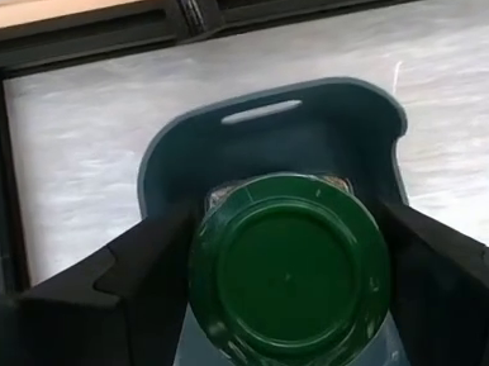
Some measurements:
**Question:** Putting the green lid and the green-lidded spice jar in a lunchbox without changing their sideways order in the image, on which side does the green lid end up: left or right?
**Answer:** left

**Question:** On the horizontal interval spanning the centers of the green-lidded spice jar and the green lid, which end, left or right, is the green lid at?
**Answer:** left

